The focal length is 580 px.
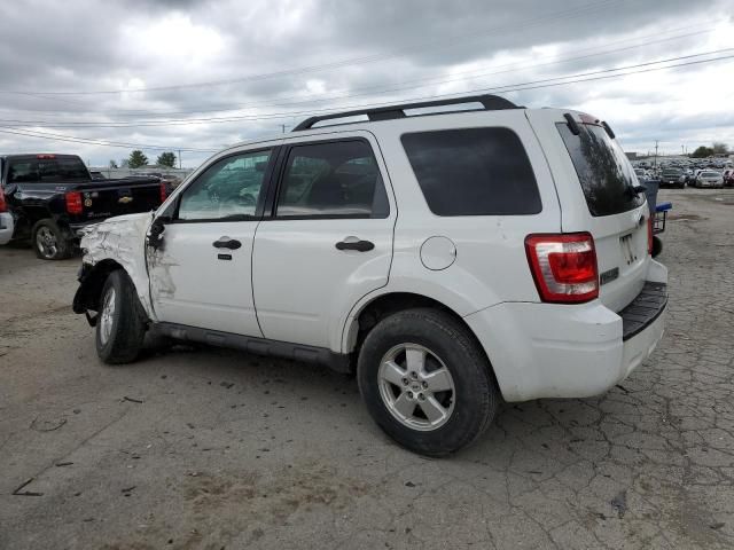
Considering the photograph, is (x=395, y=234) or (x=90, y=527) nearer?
(x=90, y=527)

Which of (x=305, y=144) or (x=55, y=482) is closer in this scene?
(x=55, y=482)

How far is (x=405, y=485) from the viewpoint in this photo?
2.93 metres

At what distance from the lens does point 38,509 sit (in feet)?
9.09

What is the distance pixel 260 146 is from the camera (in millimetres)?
3893

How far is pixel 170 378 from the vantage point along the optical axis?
14.7 ft

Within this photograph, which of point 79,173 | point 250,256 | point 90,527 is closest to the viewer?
point 90,527

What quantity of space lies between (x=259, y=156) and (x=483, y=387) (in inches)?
83.3

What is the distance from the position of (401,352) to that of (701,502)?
159 centimetres

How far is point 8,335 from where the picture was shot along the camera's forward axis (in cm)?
580

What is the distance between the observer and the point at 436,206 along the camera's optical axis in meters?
3.04

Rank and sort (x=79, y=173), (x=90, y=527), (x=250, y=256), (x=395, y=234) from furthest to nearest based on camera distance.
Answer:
1. (x=79, y=173)
2. (x=250, y=256)
3. (x=395, y=234)
4. (x=90, y=527)

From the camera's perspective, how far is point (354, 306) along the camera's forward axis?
3279 mm

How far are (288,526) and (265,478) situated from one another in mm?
434

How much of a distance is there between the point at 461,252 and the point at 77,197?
8.62 m

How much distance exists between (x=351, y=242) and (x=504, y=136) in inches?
38.9

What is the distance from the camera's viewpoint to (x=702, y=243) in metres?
11.6

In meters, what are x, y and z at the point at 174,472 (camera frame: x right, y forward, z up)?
(-1.02, 3.08, -1.05)

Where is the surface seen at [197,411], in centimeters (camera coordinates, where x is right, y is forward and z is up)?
(-112, 387, -91)

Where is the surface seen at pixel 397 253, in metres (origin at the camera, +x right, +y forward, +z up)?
(0.16, 3.09, 0.11)

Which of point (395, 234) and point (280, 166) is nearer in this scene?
point (395, 234)

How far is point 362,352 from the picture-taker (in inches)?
129

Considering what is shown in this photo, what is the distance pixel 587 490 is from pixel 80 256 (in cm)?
1036
